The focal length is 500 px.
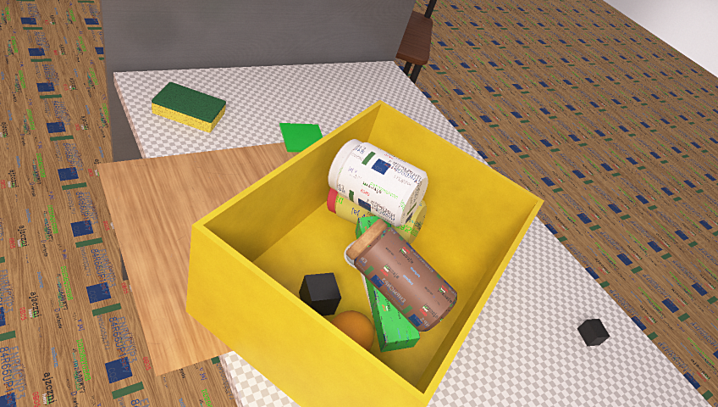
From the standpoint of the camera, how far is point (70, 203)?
1536 millimetres

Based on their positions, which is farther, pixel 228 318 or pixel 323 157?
pixel 323 157

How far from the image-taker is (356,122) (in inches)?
29.93

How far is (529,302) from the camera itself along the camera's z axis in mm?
830

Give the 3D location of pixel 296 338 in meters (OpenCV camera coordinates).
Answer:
(-0.066, 0.143, 0.532)

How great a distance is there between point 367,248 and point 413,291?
3.03 inches

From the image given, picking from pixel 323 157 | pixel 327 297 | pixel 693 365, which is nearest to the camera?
pixel 327 297

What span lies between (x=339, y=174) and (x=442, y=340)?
28.2cm

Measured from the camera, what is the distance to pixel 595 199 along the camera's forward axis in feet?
7.749

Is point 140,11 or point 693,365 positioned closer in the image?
point 140,11

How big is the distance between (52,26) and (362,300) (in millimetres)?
2113

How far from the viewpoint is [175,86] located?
92.1 cm

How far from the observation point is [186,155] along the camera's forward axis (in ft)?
2.775

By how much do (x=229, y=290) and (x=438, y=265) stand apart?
0.382m

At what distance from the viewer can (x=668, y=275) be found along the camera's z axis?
83.04 inches

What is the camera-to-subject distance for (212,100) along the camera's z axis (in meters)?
0.922

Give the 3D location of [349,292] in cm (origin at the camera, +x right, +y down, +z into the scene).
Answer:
(-1.4, 13.1, 73.7)
